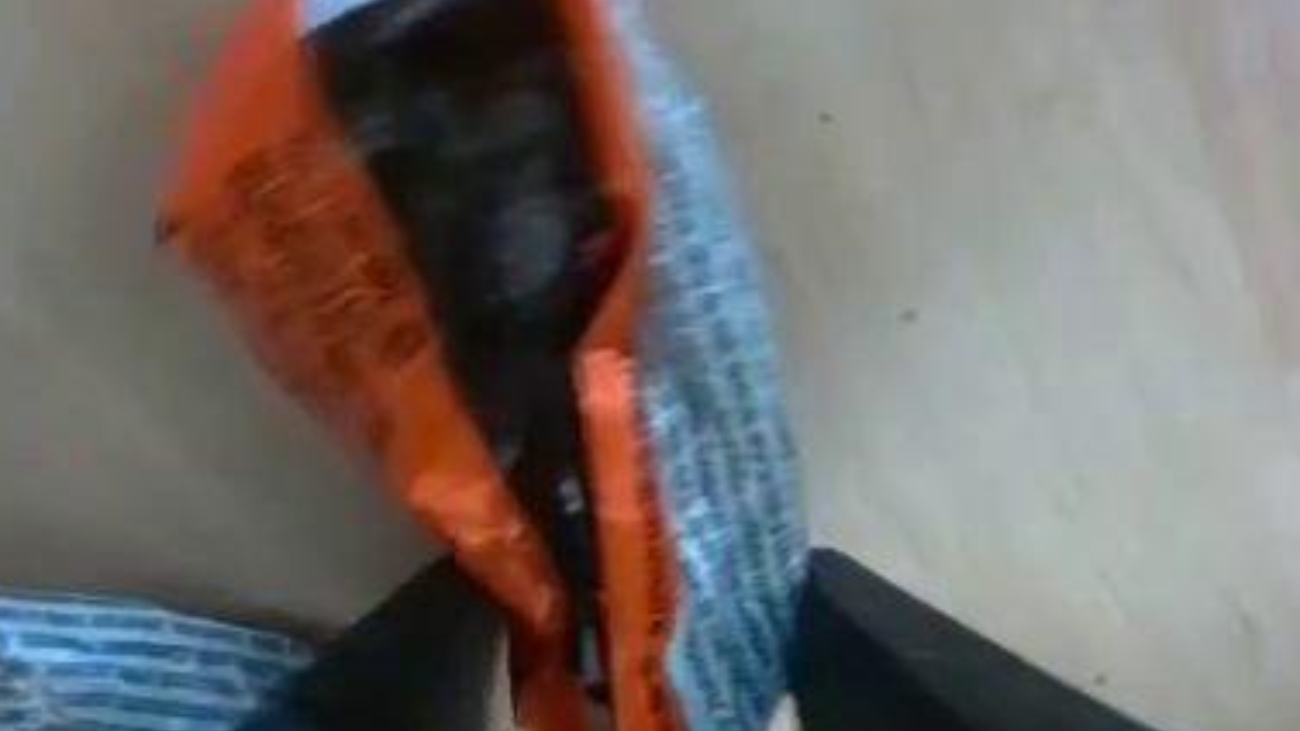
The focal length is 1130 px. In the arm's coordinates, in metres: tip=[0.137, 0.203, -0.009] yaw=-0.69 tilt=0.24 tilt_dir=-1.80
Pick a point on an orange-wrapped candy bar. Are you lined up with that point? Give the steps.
Orange-wrapped candy bar: at (515, 329)
Where the gripper would land: (668, 611)
Gap right in the picture ≈ -0.015 m
Gap up in the picture ≈ 0.041 m
Picture right, in the arm's axes = (cos(yaw), sin(yaw)) = (cos(-0.69), sin(-0.69)) = (0.771, -0.637)
Picture up, in the arm's axes = (-sin(yaw), cos(yaw)) = (0.637, 0.771)
Move = gap right × picture right + gap up × picture up = -0.015 × (0.771, -0.637) + 0.041 × (0.637, 0.771) = (0.015, 0.041) m
New position = tip + move = (0.137, 0.203) + (0.015, 0.041) = (0.152, 0.244) m
Distance to move = √(0.015² + 0.041²) = 0.044 m
Lined up (within 0.02 m)? 0.044 ≥ 0.02, so no
